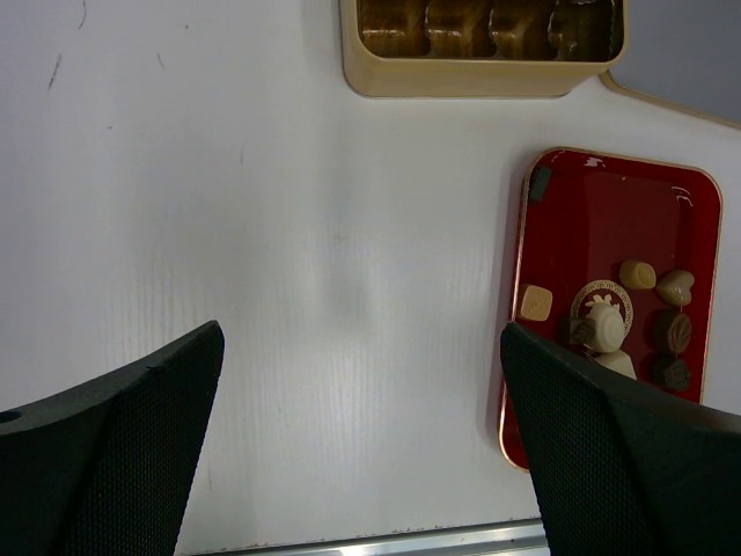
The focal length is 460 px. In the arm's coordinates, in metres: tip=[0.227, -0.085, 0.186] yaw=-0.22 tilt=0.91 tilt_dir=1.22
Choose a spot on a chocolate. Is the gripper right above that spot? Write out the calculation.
Chocolate: at (673, 324)
Where the gripper would land: (324, 310)
Gap right in the image: about 0.268 m
Gap up in the image: about -0.013 m
Image right, in the arm's axes = (cos(yaw), sin(yaw)) = (cos(-0.22), sin(-0.22)) = (0.976, -0.218)
Image up, in the arm's axes = (-sin(yaw), cos(yaw)) = (0.218, 0.976)
Move = gap right * image right + gap up * image up = 0.268 * (0.976, -0.218) + (-0.013) * (0.218, 0.976) = (0.259, -0.071) m
Goal = tip + move = (0.227, -0.085) + (0.259, -0.071) = (0.486, -0.156) m
Length of the move = sqrt(0.259^2 + (-0.071)^2) = 0.269 m
Lined up (within 0.02 m)? 0.269 >= 0.02, so no
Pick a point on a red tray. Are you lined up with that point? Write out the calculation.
Red tray: at (608, 211)
Where the gripper would land: (324, 310)
Gap right in the image: about 0.221 m
Gap up in the image: about 0.075 m
Image right, in the arm's axes = (cos(yaw), sin(yaw)) = (cos(-0.22), sin(-0.22)) = (0.976, -0.218)
Image up, in the arm's axes = (-sin(yaw), cos(yaw)) = (0.218, 0.976)
Move = gap right * image right + gap up * image up = 0.221 * (0.976, -0.218) + 0.075 * (0.218, 0.976) = (0.232, 0.025) m
Goal = tip + move = (0.227, -0.085) + (0.232, 0.025) = (0.459, -0.060) m
Length of the move = sqrt(0.232^2 + 0.025^2) = 0.233 m
Lined up (within 0.02 m)? 0.233 >= 0.02, so no
